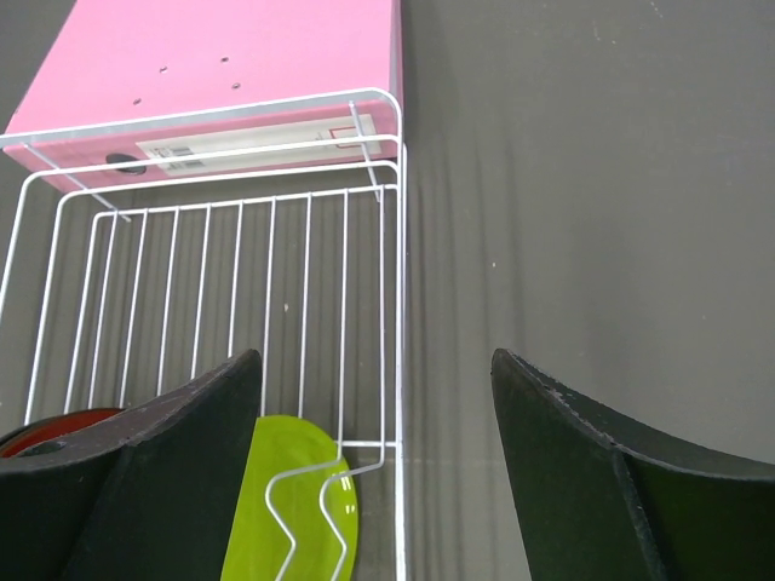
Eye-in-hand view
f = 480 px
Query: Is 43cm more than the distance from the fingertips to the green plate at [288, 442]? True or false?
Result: true
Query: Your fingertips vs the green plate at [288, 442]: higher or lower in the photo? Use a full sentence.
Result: In the photo, the fingertips appear higher than the green plate at [288, 442].
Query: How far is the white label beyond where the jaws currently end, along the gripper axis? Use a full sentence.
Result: The axial distance from the jaws to the white label is 23.9cm.
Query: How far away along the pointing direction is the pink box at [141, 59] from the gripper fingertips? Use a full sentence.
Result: Only counting the approach direction, the pink box is forward of the fingertip plane by 31.8cm.
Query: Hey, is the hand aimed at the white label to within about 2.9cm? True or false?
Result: false
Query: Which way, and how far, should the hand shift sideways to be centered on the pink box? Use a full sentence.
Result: To line the gripper up with the pink box, it needs to move 19.9cm left.
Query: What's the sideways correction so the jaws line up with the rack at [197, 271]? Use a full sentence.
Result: To line the gripper up with the rack, it needs to move 15.7cm left.
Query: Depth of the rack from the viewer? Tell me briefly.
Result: The rack lies at roughly 40.3cm from the camera.
